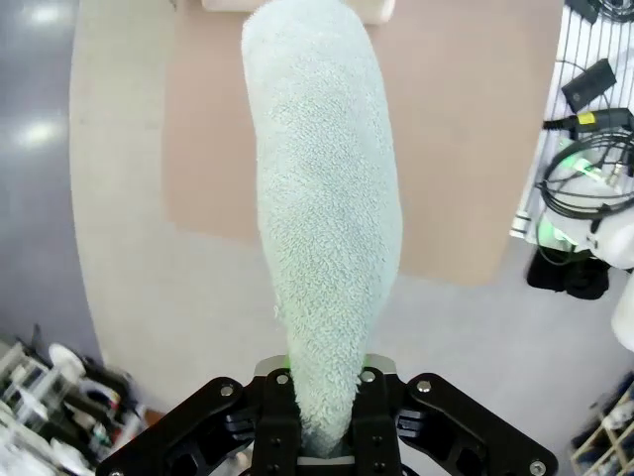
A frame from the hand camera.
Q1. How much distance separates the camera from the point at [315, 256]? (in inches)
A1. approx. 4.7 inches

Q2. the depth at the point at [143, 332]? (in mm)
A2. approx. 1944 millimeters

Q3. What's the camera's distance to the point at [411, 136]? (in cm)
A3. approx. 49.2 centimeters

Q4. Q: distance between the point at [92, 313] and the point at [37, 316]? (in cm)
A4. approx. 63.6 centimeters

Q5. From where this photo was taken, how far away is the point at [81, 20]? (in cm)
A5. approx. 115.2 centimeters

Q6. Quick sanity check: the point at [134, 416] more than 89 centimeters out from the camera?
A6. yes

